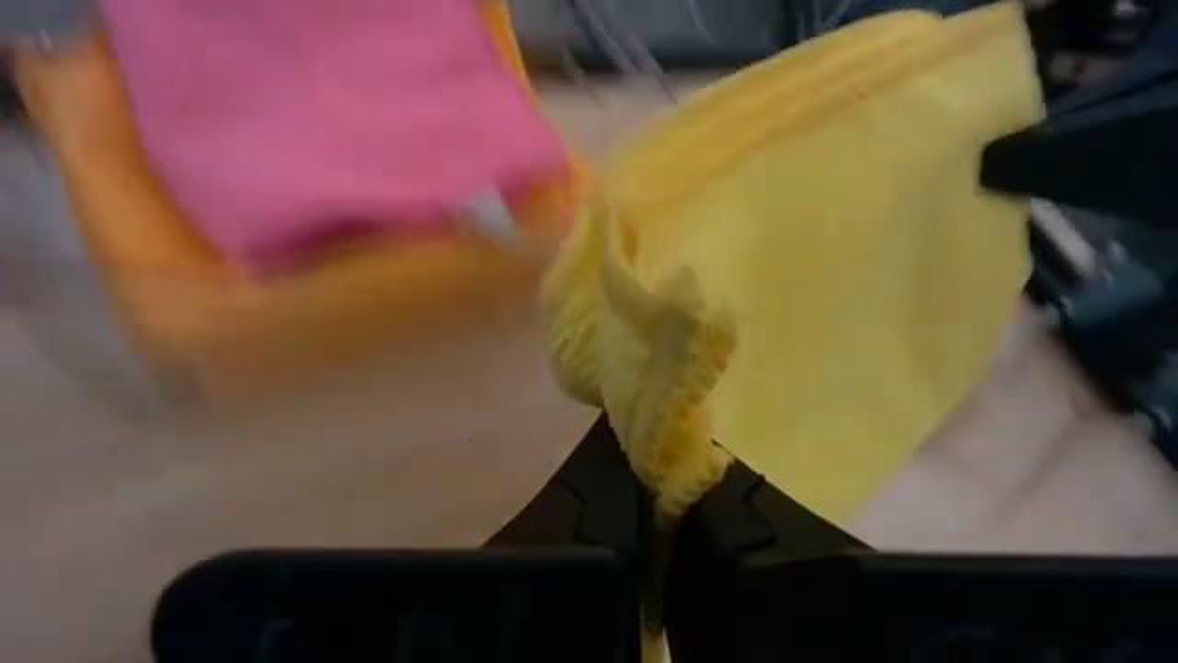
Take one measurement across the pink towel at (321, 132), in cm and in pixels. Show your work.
Physical span ≈ 16.0 cm
Edge pixels: (142, 132), (554, 132)
Span in the image = 554 − 142 = 412 px
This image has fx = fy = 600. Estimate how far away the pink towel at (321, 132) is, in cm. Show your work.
Distance = focal length × physical span ÷ span in the image = 600 × 16.0 ÷ 412 = 23.3 cm
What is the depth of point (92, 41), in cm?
23.2
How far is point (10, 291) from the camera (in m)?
0.224
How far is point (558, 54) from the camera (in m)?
0.433
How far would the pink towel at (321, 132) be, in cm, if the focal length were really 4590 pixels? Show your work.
Distance = focal length × physical span ÷ span in the image = 4590 × 16.0 ÷ 412 = 178.3 cm
